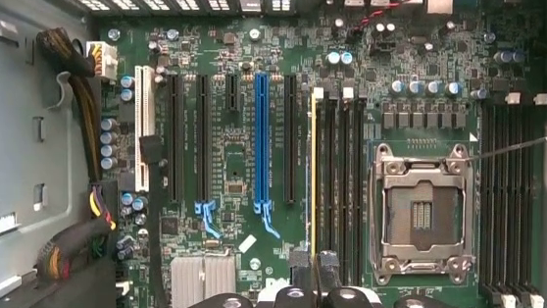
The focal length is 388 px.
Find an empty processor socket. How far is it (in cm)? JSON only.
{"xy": [421, 214], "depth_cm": 27.9}
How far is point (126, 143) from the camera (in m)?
0.276
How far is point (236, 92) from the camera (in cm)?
26.9
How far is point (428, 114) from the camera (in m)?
0.274
